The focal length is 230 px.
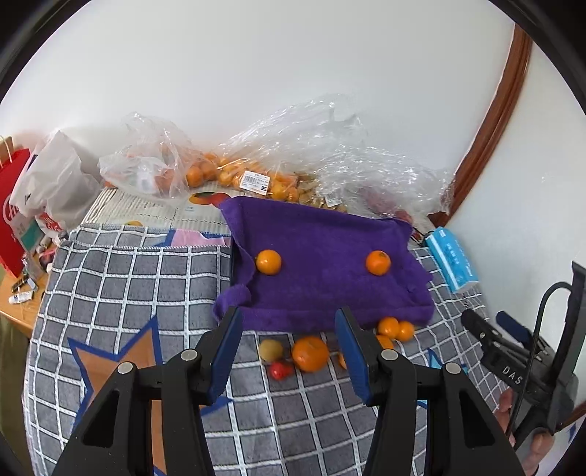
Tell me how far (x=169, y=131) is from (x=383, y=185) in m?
0.39

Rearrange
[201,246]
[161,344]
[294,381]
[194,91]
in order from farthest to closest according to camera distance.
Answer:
[194,91] > [201,246] > [294,381] > [161,344]

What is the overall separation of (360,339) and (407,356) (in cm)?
27.1

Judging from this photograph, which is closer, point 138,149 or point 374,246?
point 138,149

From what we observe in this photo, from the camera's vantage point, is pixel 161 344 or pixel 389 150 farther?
pixel 389 150

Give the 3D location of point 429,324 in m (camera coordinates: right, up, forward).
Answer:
(0.251, -0.124, 0.333)

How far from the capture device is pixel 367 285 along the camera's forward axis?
0.35 metres

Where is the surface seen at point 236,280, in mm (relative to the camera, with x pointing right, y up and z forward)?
(-65, -32, 269)

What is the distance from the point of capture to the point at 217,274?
284 millimetres

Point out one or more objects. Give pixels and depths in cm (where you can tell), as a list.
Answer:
- blue tissue pack (452, 258): 40.8 cm
- white bag (55, 175)
- yellowish fruit (271, 349): 22.3 cm
- red paper bag (11, 204)
- purple towel (329, 264): 35.5 cm
- grey checked cloth (128, 286): 23.2 cm

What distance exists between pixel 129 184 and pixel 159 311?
0.23m

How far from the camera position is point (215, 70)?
0.31 metres

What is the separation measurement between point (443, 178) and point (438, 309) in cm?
36.2

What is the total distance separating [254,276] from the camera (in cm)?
29.4

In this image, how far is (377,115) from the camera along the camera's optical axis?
425mm

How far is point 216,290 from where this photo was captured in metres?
0.27

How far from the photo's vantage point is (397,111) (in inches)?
16.42

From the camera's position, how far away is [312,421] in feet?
0.63
